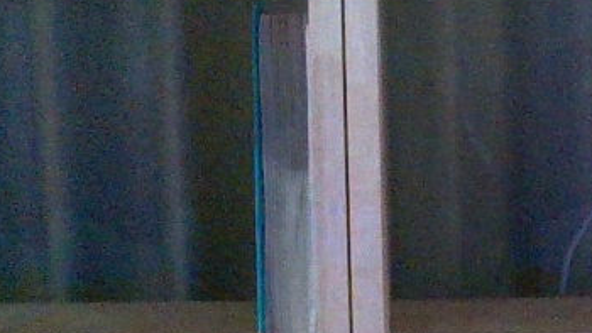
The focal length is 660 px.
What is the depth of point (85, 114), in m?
0.751
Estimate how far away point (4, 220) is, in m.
0.824
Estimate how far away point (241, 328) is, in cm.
48.9
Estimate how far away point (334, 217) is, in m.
0.369
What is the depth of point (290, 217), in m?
0.470
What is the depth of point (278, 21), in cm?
45.7
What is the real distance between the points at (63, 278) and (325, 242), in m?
0.579
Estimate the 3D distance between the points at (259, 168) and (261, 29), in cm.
9.5
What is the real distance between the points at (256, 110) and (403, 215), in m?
0.214
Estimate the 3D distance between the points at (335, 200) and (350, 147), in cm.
3.1
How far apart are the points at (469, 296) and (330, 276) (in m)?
0.418
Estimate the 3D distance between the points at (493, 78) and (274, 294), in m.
0.469
